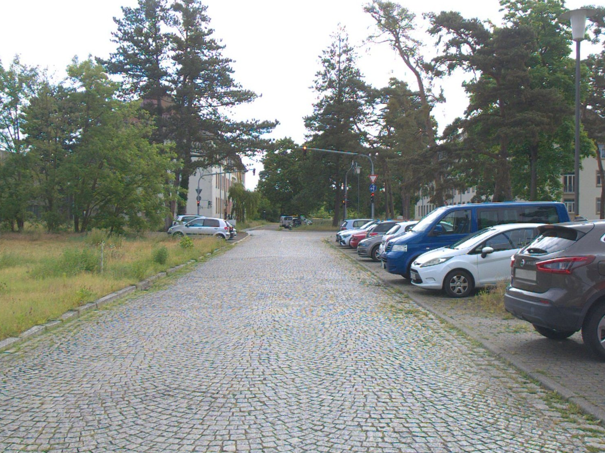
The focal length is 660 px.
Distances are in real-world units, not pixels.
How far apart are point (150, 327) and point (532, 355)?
5235mm

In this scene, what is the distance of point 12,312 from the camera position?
9974 millimetres

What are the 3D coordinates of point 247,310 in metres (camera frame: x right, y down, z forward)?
(-0.93, 1.36, 11.12)

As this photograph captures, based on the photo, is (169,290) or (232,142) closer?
(169,290)

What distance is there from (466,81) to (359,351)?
3447 centimetres

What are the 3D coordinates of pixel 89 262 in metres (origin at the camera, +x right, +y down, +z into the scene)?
(-5.28, 0.85, 16.18)

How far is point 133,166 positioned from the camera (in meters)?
38.6

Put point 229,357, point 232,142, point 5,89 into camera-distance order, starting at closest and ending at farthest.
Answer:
point 229,357 < point 5,89 < point 232,142

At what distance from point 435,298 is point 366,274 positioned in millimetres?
6083

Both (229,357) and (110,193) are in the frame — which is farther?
(110,193)

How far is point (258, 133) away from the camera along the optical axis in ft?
204

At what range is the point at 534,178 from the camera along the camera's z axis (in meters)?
52.0

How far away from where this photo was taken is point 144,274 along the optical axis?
52.9 feet

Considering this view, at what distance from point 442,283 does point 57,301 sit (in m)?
7.68

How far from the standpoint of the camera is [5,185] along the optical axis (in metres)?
40.7

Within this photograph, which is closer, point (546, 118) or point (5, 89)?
point (5, 89)

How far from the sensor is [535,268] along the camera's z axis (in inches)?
314

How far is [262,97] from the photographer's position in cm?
6122

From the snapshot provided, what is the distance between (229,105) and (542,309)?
179ft

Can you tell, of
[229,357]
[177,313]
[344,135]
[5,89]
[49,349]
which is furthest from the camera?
[344,135]

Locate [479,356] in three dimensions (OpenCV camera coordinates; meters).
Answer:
(2.12, 1.50, 7.92)

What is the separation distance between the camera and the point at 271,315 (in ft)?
34.4

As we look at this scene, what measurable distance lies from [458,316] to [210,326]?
430cm
